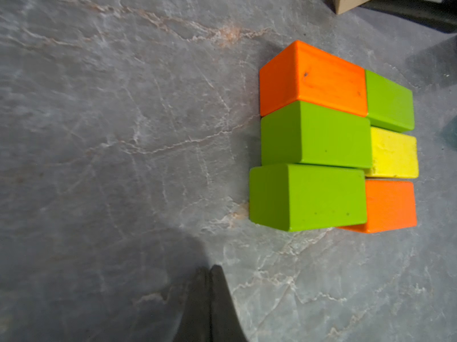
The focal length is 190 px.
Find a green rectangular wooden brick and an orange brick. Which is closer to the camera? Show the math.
Green rectangular wooden brick: pixel (390, 100), depth ≈ 12.9 cm
Orange brick: pixel (308, 75), depth ≈ 9.8 cm
Compare the depths: 9.8 < 12.9
Answer: orange brick
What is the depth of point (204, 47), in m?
0.109
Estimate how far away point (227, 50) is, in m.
0.115
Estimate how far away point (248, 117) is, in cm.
11.8
